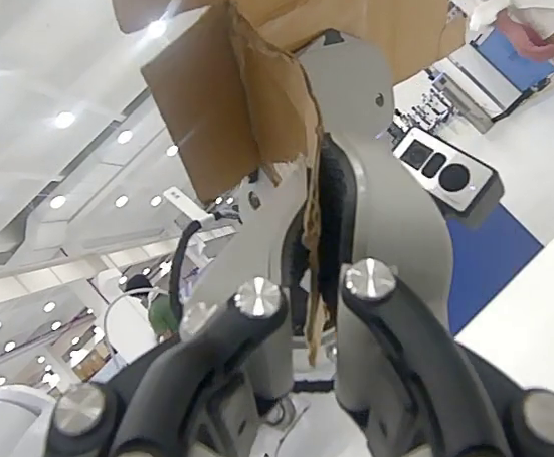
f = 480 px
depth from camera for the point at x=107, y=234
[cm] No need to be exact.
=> ~733 centimetres
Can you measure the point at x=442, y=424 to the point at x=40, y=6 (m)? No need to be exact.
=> ~5.17 metres
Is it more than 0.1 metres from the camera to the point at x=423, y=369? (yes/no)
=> No
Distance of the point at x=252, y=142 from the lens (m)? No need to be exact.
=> ~0.19 metres
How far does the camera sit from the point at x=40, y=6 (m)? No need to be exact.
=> ~4.26 metres
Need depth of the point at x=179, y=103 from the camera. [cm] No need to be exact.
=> ~17 centimetres
